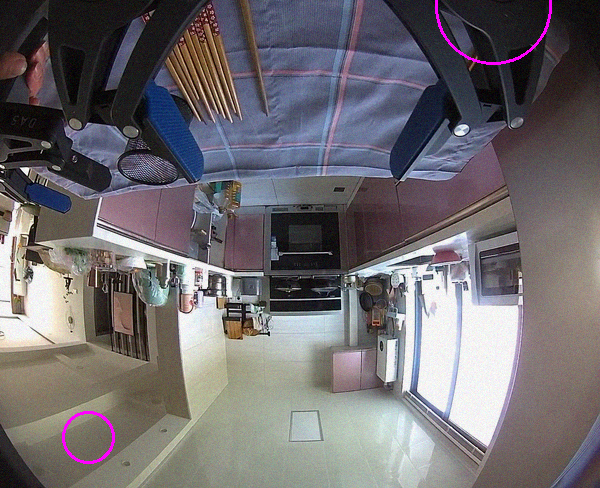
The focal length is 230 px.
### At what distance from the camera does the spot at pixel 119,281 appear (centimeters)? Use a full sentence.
The distance from the camera to the spot at pixel 119,281 comes out to 288 cm.

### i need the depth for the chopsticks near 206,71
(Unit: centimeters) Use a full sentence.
The distance between the lens and the chopsticks near 206,71 is 19 cm.

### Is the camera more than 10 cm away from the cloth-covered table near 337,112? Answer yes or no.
yes

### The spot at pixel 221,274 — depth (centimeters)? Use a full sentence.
The depth of the spot at pixel 221,274 is 214 cm.

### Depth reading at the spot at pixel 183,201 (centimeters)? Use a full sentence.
The estimated depth of the spot at pixel 183,201 from the camera is 131 cm.

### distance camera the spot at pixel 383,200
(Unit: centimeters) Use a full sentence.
The distance from the camera to the spot at pixel 383,200 is 133 cm.

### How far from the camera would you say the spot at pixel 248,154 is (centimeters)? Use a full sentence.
From the viewpoint of this photo, the spot at pixel 248,154 is 37 cm away.

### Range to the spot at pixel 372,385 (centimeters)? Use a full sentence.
The spot at pixel 372,385 appears at a camera distance of 236 cm.

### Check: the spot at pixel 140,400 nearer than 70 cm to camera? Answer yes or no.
no

